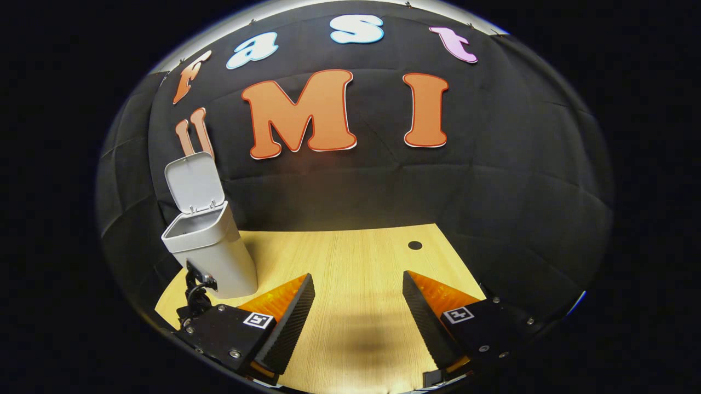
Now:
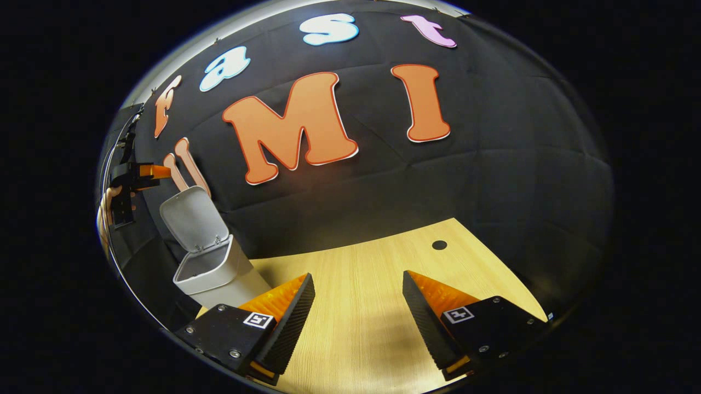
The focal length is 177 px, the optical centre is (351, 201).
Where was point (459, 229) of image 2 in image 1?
[437, 234]
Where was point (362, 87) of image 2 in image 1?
[372, 88]
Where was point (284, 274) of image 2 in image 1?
[267, 249]
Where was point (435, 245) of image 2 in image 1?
[410, 245]
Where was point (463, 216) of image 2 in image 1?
[443, 223]
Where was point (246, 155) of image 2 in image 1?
[255, 132]
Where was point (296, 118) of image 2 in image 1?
[306, 106]
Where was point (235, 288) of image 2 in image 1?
[220, 251]
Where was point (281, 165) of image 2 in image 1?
[284, 146]
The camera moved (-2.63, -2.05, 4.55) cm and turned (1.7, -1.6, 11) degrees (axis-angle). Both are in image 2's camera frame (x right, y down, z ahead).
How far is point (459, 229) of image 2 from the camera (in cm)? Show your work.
Same point in image 1: (437, 234)
Lens distortion: too large to triangulate
Depth ~ 55.0 cm
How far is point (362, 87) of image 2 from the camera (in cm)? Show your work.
Same point in image 1: (372, 88)
Lens distortion: too large to triangulate
Depth ~ 37.8 cm
